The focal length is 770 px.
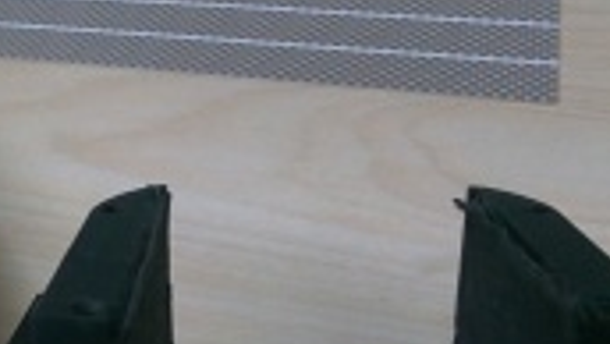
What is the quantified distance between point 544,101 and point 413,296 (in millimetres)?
61

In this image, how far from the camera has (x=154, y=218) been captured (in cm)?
9.1

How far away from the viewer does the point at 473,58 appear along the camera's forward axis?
0.664 feet

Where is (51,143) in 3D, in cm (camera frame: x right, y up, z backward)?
(-6.8, 0.8, -20.1)

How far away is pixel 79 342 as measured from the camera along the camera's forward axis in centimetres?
6.9

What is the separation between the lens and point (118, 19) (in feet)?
0.729

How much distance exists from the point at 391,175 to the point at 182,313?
59 millimetres

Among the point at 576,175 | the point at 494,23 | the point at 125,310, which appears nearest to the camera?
the point at 125,310

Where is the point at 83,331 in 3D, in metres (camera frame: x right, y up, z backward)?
(-0.020, -0.015, -0.069)

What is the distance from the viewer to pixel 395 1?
215 millimetres

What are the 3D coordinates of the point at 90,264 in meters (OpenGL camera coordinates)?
(-0.023, -0.010, -0.080)

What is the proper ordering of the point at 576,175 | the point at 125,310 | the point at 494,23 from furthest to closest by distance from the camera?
the point at 494,23 > the point at 576,175 > the point at 125,310

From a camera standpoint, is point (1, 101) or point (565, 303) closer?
point (565, 303)

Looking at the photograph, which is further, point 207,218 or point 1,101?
point 1,101

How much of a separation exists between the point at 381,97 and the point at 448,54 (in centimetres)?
2.2

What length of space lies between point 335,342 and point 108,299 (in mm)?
100

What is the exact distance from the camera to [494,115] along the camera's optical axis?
0.632 ft

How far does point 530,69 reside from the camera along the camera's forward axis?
0.199 meters

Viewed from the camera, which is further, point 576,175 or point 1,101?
point 1,101

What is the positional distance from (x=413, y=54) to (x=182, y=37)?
0.064 metres

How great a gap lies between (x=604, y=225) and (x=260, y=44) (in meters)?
0.098

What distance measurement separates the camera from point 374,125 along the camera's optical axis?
19.4cm

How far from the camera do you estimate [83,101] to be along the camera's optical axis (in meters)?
0.208
